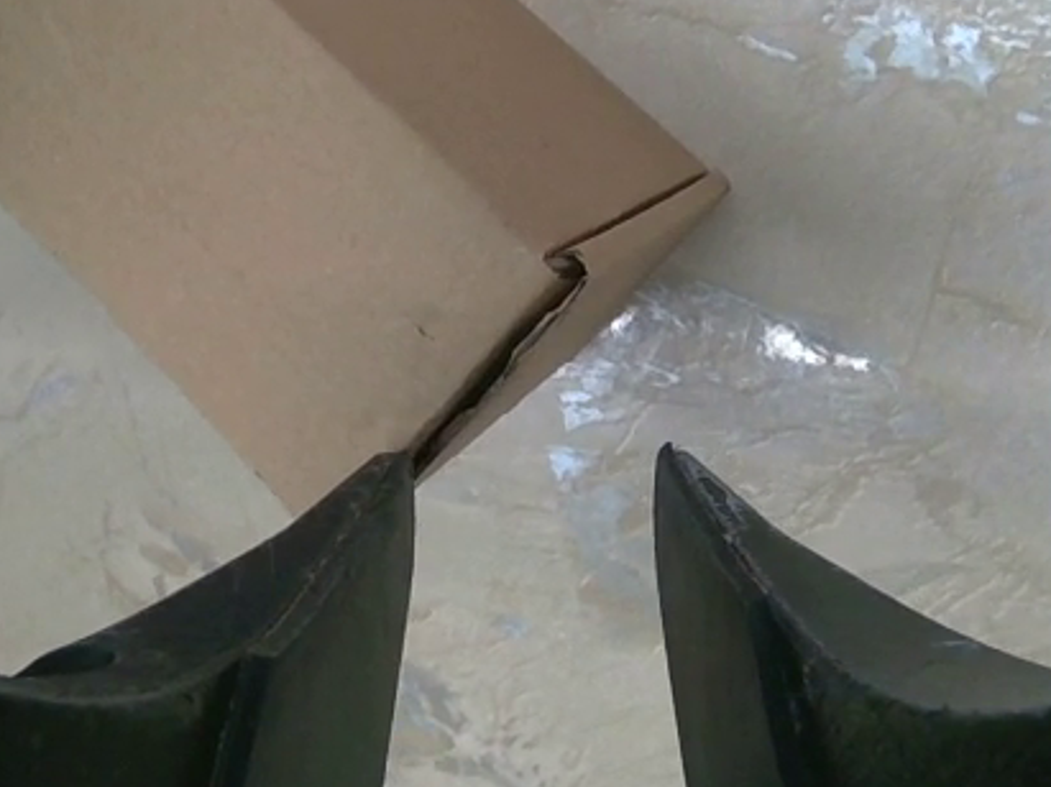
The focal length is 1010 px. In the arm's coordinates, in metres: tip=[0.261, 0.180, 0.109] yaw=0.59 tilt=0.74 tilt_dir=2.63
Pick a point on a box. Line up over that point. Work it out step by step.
Box: at (326, 167)
Spot straight below the gripper: (692, 335)
Offset right in the image ≈ -0.027 m
Offset up in the image ≈ 0.044 m
Image right, in the arm's axes = (cos(yaw), sin(yaw)) = (cos(0.59), sin(0.59)) = (0.831, 0.556)
Image up, in the arm's axes = (-sin(yaw), cos(yaw)) = (-0.556, 0.831)
Move = offset right * image right + offset up * image up = -0.027 * (0.831, 0.556) + 0.044 * (-0.556, 0.831) = (-0.047, 0.022) m
Target = tip + move = (0.261, 0.180) + (-0.047, 0.022) = (0.214, 0.202) m
Distance to move = sqrt((-0.047)^2 + 0.022^2) = 0.052 m
Lined up before moving (within 0.02 m)? 0.052 >= 0.02, so no
